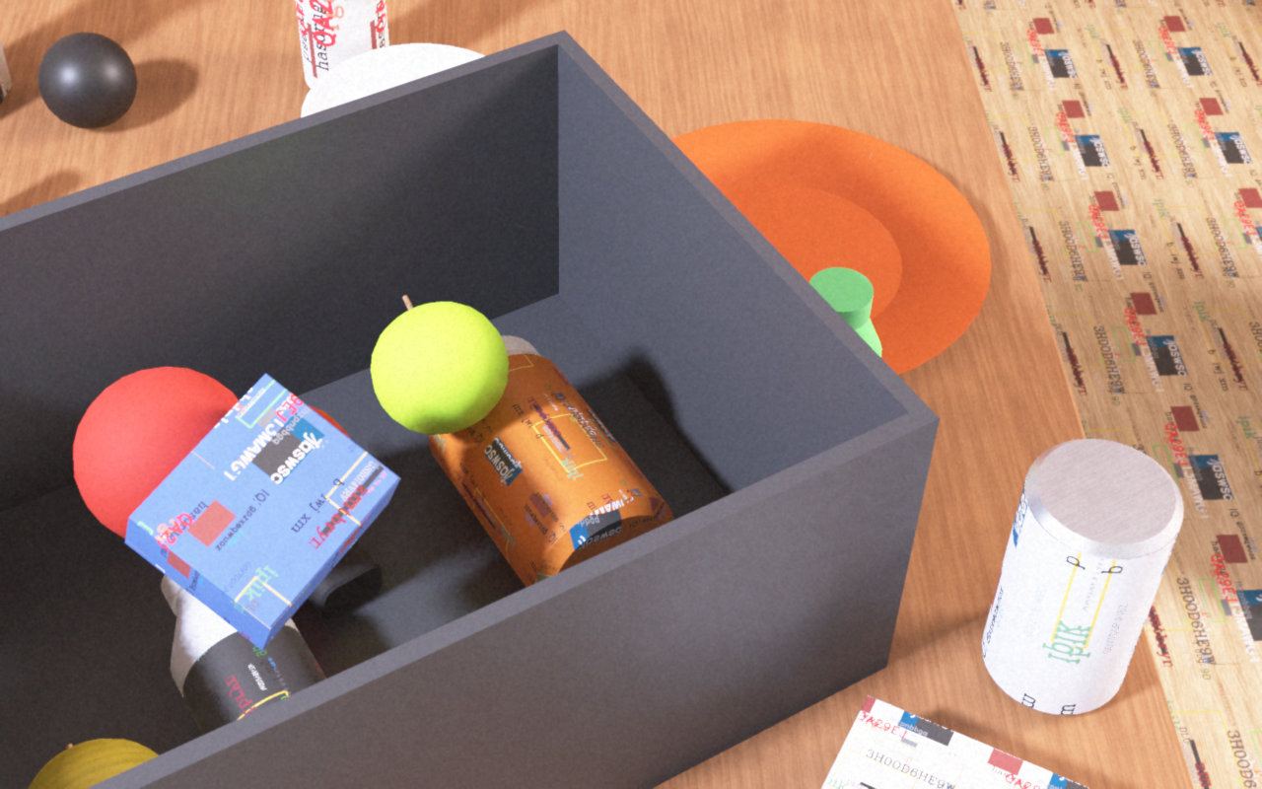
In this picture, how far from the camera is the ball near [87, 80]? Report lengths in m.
From the viewpoint of this photo, the ball near [87, 80] is 1.084 m away.
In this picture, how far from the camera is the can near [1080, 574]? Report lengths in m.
From the viewpoint of this photo, the can near [1080, 574] is 0.777 m away.
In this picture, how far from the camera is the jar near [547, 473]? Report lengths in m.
From the viewpoint of this photo, the jar near [547, 473] is 0.845 m away.
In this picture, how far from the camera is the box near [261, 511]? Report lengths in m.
From the viewpoint of this photo, the box near [261, 511] is 0.728 m away.
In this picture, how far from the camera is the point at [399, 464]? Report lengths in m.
From the viewpoint of this photo, the point at [399, 464] is 0.943 m away.
